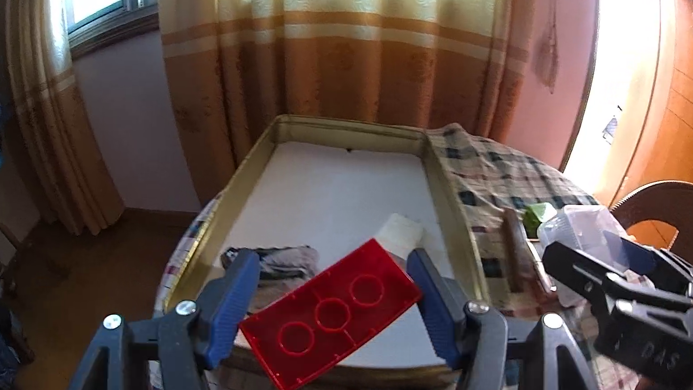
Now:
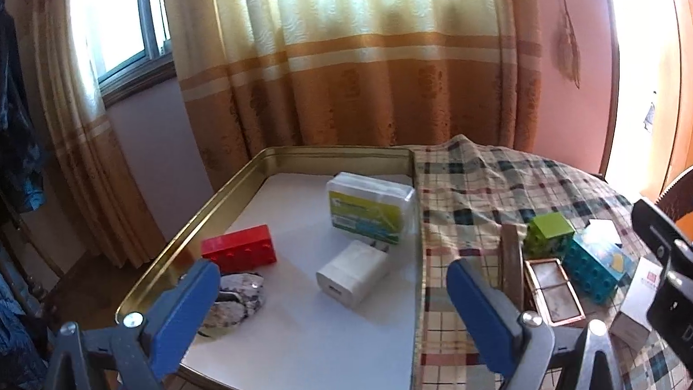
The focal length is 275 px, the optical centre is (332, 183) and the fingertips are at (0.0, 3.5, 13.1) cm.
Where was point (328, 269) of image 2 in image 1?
[380, 240]
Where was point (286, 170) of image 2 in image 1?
[297, 139]
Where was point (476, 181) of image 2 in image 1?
[472, 167]
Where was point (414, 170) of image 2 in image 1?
[431, 153]
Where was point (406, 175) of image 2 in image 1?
[415, 155]
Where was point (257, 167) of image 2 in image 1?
[270, 134]
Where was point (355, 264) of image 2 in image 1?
[401, 235]
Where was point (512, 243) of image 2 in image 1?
[516, 224]
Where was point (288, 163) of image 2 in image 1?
[299, 132]
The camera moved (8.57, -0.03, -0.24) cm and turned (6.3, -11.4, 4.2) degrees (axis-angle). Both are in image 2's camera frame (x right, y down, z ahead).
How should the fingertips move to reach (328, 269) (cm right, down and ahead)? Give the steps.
Same point in image 1: (380, 240)
Lens distortion: small
With the camera's turn undone = (380, 240) rotated by (-6.3, 11.4, -4.2) degrees = (447, 271)
Disparity in x = 447 − 328 = 119 px
Pixels from centre = 447 − 332 = 115 px
Depth = (focal length × move right − pixels from centre × move ahead) / disparity = (275 × 8.57 − 115 × (-0.24)) / 119 = (2356.75 − (-27.6)) / 119 = 2384.35 / 119 = 20.0 cm
Right of the camera ≈ -0.3 cm
Down from the camera ≈ 6.6 cm
Offset = (right, down, depth) − fingertips = (-0.3, 6.6, 20.0) − (0.0, 3.5, 13.1) = (-0.3, 3.1, 6.9) cm
Between the fingers? no
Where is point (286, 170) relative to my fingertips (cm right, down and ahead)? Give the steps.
Same point in image 1: (297, 139)
Lens distortion: small
With the camera's turn undone = (297, 139) rotated by (-6.3, 11.4, -4.2) degrees = (350, 170)
Disparity in x = 350 − 286 = 64 px
Pixels from centre = 350 − 332 = 18 px
Depth = (focal length × move right − pixels from centre × move ahead) / disparity = (275 × 8.57 − 18 × (-0.24)) / 64 = (2356.75 − (-4.32)) / 64 = 2361.07 / 64 = 36.9 cm
Right of the camera = (x − centre x) × depth / focal length = (286 − 332) × 36.9 / 275 = -6.2 cm
Down from the camera = (y − centre y) × depth / focal length = (170 − 183) × 36.9 / 275 = -1.7 cm
Offset = (right, down, depth) − fingertips = (-6.2, -1.7, 36.9) − (0.0, 3.5, 13.1) = (-6.2, -5.2, 23.8) cm
Between the fingers? no
